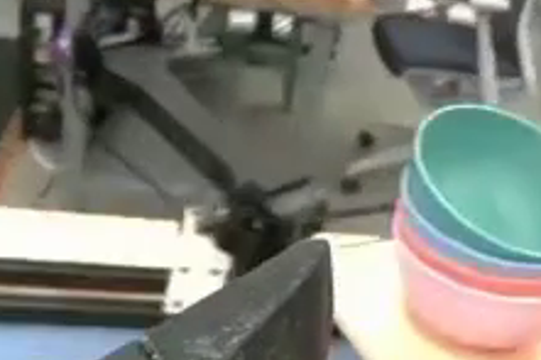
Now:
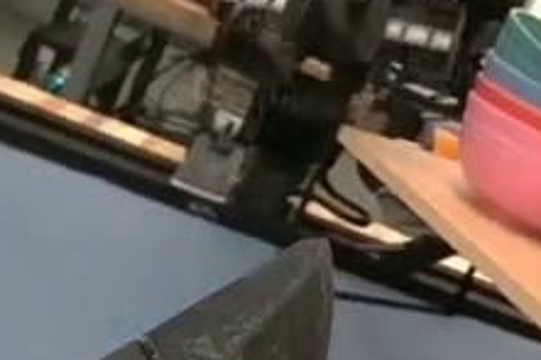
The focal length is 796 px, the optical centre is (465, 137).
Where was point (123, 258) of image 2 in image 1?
out of view
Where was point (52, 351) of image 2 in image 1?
out of view
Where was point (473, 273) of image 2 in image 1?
hidden
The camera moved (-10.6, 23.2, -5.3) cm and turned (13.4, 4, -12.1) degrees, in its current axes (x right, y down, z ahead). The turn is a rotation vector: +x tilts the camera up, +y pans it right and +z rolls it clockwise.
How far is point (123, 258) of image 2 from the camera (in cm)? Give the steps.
Same point in image 1: out of view, so can't triangulate
Depth by eye ≈ 60.4 cm
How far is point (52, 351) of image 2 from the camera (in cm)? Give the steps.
Same point in image 1: out of view, so can't triangulate
Depth by eye ≈ 45.6 cm
